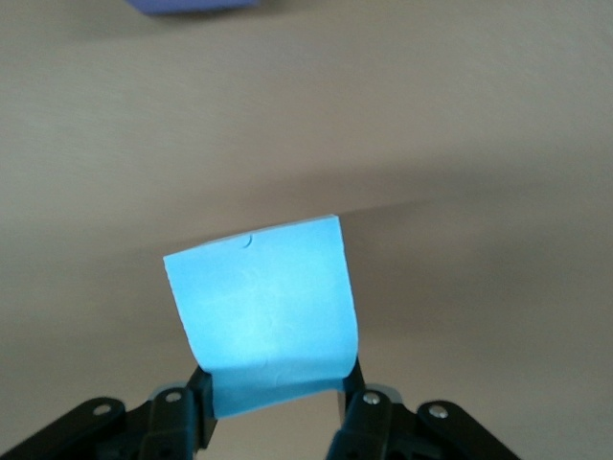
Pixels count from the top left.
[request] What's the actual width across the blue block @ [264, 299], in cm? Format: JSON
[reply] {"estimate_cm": 6}
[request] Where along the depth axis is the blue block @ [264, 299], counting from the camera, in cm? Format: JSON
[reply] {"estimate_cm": 13}
